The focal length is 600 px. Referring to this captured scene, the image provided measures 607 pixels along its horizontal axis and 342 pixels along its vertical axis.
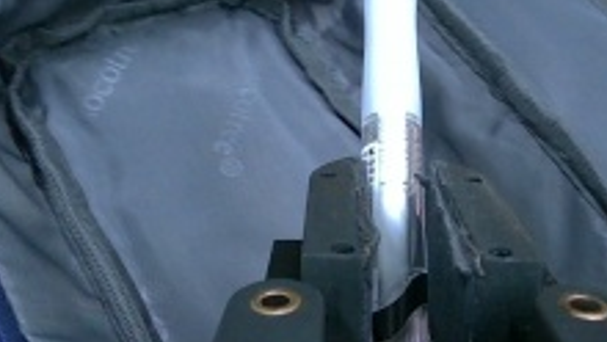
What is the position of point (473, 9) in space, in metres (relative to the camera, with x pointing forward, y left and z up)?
(0.190, -0.055, 0.052)

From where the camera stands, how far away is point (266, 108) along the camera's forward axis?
192 mm

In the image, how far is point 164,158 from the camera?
17.9 centimetres

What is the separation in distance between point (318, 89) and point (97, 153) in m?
0.070

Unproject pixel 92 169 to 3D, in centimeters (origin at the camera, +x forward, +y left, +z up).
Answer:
(17.2, 5.8, 0.0)

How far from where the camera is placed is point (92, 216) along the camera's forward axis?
16.4 cm

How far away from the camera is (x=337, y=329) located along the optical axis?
7.7 cm

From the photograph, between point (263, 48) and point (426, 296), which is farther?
point (263, 48)

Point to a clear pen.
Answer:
(387, 97)

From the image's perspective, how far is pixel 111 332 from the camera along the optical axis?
15.0cm

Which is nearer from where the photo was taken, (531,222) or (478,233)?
(478,233)

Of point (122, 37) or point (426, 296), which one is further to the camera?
point (122, 37)

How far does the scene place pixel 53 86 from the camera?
0.184 m

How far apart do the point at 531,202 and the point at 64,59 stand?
0.144 meters

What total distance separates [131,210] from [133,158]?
0.057 ft

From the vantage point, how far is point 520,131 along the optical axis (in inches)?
6.36

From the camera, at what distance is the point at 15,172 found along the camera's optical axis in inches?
6.07

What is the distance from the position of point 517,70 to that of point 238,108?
0.085 m
